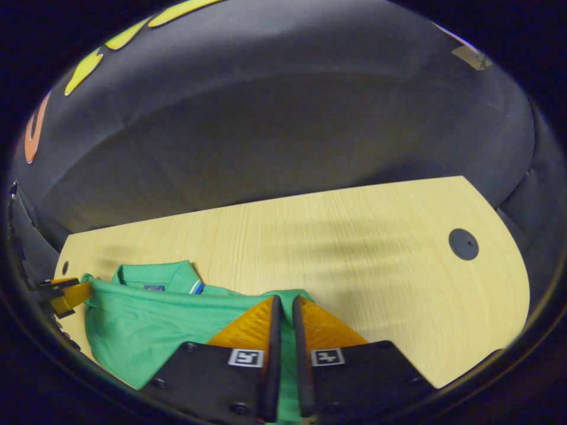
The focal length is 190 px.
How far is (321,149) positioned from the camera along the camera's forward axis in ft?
0.72

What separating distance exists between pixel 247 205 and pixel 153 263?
0.17 metres

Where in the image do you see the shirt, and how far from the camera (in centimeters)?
(154, 319), 14.5 centimeters

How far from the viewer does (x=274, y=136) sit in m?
0.20

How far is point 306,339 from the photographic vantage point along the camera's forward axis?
0.256ft

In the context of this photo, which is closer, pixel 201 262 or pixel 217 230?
pixel 201 262

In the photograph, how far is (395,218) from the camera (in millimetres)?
217

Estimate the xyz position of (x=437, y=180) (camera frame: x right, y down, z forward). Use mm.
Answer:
(286, -71, 260)

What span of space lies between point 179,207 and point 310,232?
0.21 meters

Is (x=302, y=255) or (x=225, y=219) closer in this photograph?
(x=302, y=255)

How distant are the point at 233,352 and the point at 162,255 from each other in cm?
22.5

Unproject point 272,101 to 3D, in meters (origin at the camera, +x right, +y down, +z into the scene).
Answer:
(-0.012, -0.130, 0.165)

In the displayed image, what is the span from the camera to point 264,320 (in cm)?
10.0

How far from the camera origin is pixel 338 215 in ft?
0.78

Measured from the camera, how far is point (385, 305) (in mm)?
139

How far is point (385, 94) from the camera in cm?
15.4

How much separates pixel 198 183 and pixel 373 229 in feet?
0.79

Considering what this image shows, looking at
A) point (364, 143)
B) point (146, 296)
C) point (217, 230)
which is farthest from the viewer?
point (217, 230)
